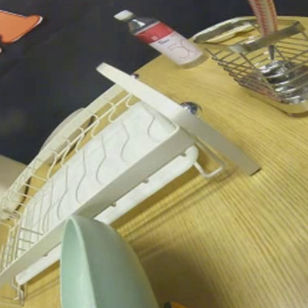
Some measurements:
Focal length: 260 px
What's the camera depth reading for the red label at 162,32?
16.3in.

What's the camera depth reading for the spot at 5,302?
13.3in.

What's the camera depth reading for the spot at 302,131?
7.3in.

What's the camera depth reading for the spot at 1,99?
28.4in.

